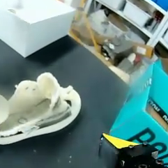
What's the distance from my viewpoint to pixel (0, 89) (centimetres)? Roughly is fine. ~37 cm
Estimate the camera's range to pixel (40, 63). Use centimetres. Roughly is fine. ~51 cm
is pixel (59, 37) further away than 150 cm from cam no
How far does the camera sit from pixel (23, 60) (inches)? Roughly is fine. ~19 in
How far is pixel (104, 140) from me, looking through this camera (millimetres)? ~118 mm
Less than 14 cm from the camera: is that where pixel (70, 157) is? no
